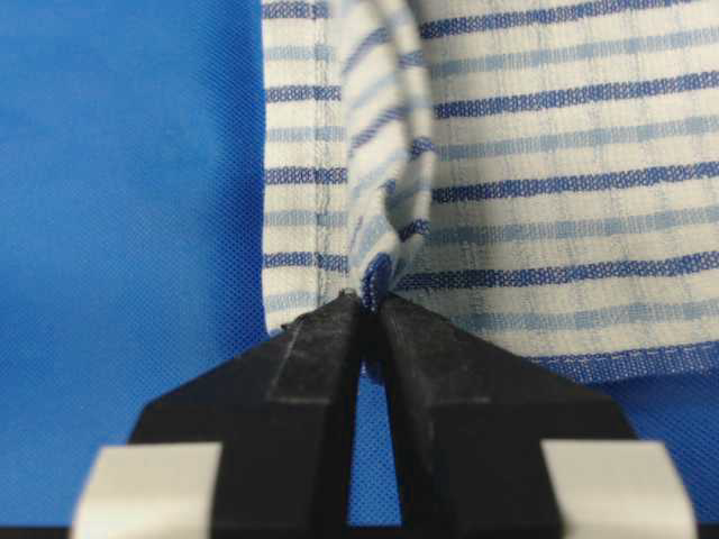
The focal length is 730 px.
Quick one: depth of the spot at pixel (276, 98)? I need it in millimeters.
The camera is 222mm from the spot at pixel (276, 98).

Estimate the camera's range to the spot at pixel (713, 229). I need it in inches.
Approximately 7.7in.

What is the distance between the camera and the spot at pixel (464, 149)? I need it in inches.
Its depth is about 8.4in.

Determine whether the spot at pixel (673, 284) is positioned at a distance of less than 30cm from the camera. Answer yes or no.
Yes

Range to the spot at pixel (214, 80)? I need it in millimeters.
The spot at pixel (214, 80) sits about 244mm away.

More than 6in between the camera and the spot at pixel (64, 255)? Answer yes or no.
Yes

